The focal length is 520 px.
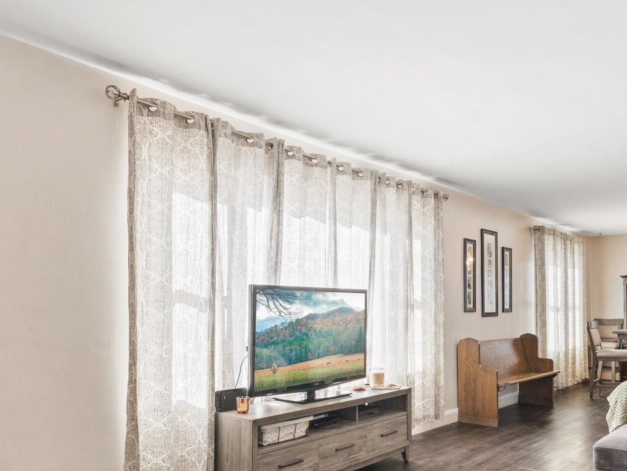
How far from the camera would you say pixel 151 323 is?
2.94m

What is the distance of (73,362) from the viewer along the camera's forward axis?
274cm

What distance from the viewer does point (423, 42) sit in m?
2.65

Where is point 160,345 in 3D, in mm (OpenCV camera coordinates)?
(-851, 635, 2953)

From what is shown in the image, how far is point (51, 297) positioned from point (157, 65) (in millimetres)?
1339

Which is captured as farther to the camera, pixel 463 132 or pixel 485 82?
pixel 463 132

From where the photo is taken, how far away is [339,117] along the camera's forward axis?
369 centimetres

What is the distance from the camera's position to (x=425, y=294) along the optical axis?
494 centimetres

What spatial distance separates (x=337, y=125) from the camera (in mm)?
3844

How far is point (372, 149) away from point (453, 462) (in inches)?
103

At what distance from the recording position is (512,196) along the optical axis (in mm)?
6028

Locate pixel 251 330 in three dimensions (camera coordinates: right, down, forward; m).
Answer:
(-0.37, 0.60, 3.20)

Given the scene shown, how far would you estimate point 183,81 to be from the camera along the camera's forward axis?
3205 mm

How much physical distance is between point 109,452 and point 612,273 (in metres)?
8.64

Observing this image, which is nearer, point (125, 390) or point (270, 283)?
point (125, 390)

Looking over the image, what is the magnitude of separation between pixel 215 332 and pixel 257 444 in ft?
2.39

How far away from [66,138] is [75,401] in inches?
53.5

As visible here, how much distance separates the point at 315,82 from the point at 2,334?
209cm

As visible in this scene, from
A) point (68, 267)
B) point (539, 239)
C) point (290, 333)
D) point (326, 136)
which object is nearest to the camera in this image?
point (68, 267)

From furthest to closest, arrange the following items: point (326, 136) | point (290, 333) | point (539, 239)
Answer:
point (539, 239) → point (326, 136) → point (290, 333)

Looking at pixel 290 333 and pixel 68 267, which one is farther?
pixel 290 333

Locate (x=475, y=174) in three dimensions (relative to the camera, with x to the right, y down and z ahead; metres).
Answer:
(1.61, -0.58, 5.09)

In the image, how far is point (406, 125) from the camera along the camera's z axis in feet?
12.5
